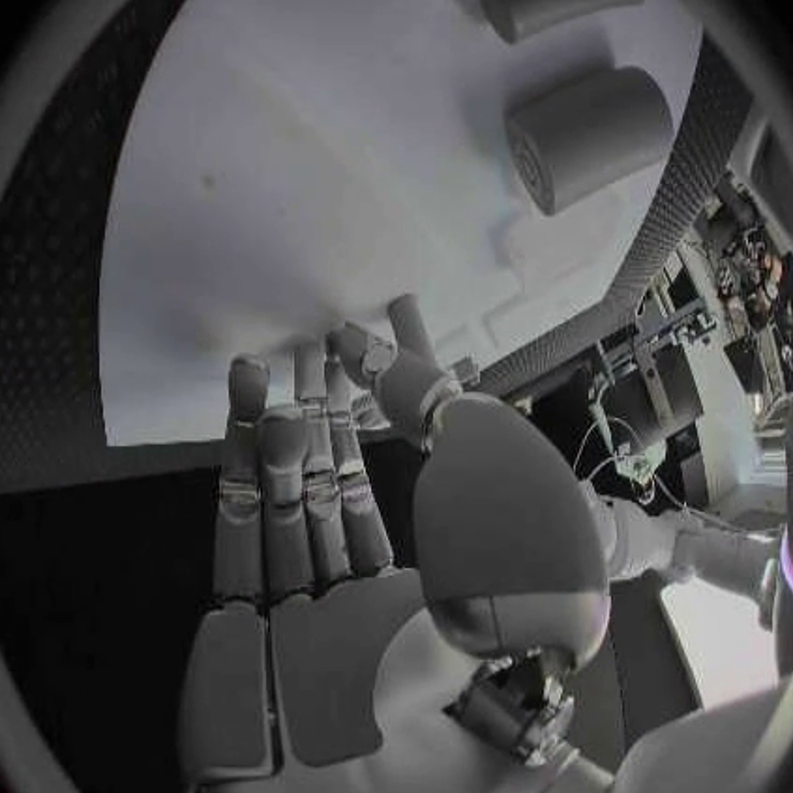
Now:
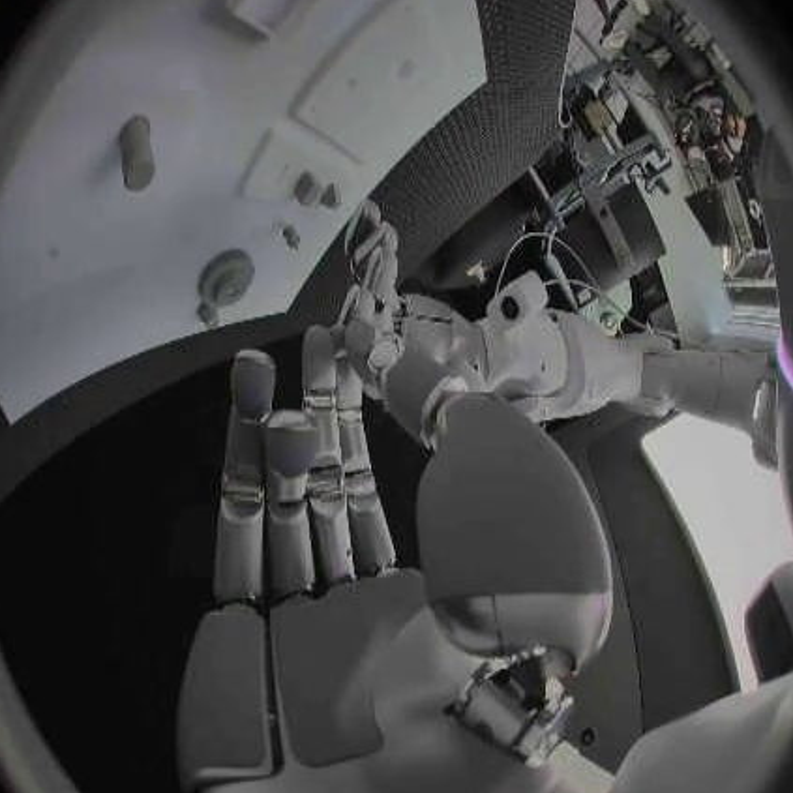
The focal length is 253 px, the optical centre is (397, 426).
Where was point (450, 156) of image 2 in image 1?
[552, 342]
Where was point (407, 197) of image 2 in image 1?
[510, 366]
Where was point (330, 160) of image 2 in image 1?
[485, 348]
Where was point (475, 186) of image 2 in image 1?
[556, 357]
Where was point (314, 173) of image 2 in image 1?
[470, 354]
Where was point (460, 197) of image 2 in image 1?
[542, 364]
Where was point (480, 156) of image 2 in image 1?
[571, 340]
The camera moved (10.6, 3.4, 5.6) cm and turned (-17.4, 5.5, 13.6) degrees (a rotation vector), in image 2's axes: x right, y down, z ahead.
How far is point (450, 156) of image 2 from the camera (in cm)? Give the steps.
In image 1: (552, 342)
Lens distortion: too large to triangulate
Depth by eye ≈ 28.3 cm
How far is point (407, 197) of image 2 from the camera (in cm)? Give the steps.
In image 1: (510, 366)
Lens distortion: too large to triangulate
Depth by eye ≈ 33.0 cm
